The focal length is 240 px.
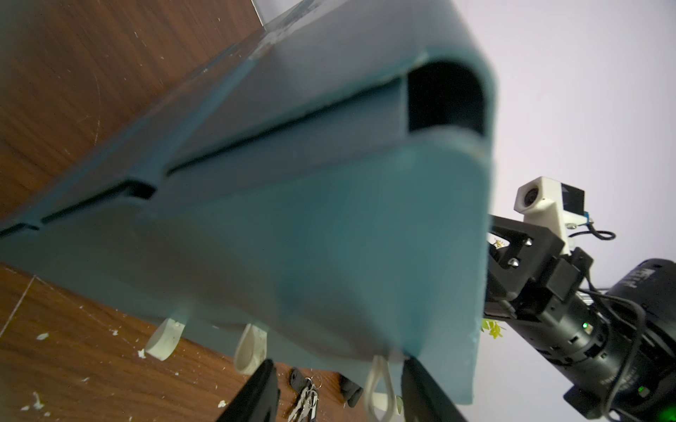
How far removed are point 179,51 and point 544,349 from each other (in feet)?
1.385

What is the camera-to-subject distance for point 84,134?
166 millimetres

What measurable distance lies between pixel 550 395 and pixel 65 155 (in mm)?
896

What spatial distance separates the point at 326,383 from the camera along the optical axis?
425 millimetres

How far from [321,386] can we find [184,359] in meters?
0.266

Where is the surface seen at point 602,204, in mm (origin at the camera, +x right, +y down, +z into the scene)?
(538, -49, 482)

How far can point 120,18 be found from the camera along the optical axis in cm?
19.7

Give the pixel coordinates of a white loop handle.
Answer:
(381, 384)

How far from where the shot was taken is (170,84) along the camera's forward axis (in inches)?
9.01

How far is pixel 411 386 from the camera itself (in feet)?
0.255

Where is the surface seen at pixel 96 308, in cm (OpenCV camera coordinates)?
(-16.3, 5.0, 15.9)

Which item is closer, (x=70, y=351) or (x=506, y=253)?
(x=70, y=351)

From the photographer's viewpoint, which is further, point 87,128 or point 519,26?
point 519,26

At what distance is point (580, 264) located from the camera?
0.176m

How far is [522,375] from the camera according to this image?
0.596m

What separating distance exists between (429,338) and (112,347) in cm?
21.0

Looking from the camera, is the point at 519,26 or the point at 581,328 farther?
the point at 519,26

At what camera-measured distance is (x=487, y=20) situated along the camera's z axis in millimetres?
348
